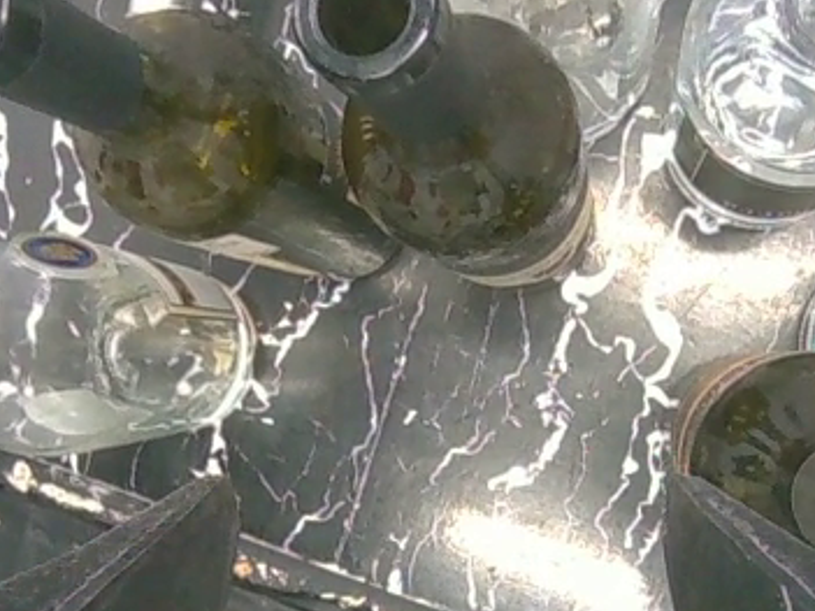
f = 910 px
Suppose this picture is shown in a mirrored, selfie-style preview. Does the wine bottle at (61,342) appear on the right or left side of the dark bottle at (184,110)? Right.
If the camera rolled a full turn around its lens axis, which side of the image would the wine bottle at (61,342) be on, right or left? Left.
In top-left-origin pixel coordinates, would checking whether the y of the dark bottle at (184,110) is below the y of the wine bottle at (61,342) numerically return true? Yes.
